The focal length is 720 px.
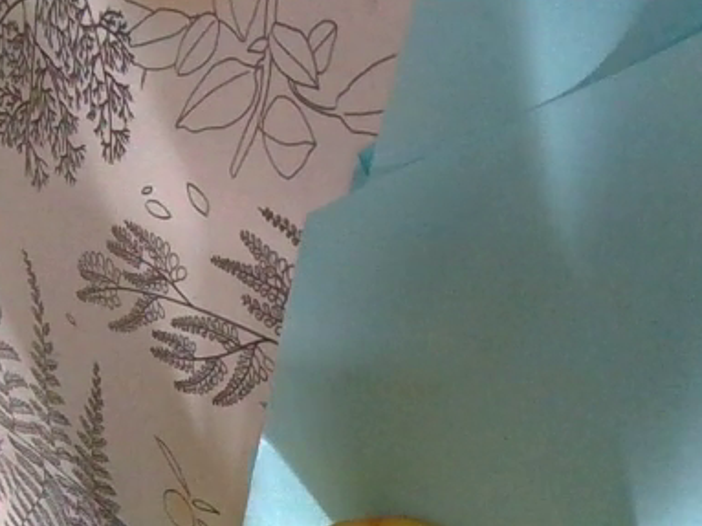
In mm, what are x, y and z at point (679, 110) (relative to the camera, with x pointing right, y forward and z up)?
(28, 60, 13)

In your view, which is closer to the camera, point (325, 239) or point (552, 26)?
point (552, 26)

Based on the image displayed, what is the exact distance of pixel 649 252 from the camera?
0.064 m

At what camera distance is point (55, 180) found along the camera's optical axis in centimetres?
12.8

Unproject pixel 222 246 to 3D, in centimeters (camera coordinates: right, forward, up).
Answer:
(-1.8, 10.1, 0.2)

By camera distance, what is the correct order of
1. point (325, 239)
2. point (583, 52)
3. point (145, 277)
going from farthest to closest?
1. point (145, 277)
2. point (325, 239)
3. point (583, 52)

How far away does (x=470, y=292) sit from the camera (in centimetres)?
7.7

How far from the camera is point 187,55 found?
0.097 meters

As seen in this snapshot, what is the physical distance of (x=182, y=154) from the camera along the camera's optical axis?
0.103m

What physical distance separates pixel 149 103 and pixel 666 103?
0.238ft

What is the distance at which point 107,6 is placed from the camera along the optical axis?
0.107 metres

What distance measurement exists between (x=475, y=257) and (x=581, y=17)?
0.026 m

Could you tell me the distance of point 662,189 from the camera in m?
0.062

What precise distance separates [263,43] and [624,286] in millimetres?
51

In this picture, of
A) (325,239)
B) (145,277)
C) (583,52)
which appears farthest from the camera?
(145,277)

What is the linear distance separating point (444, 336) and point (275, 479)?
0.038m

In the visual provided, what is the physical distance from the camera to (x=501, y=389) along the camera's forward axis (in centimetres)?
7.7

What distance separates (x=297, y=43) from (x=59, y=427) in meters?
0.105

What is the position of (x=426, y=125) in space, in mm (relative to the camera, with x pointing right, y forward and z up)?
(8, 75, 14)

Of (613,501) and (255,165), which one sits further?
(255,165)

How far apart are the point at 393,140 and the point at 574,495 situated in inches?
1.67

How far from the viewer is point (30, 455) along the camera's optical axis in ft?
0.536

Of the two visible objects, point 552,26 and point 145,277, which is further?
point 145,277
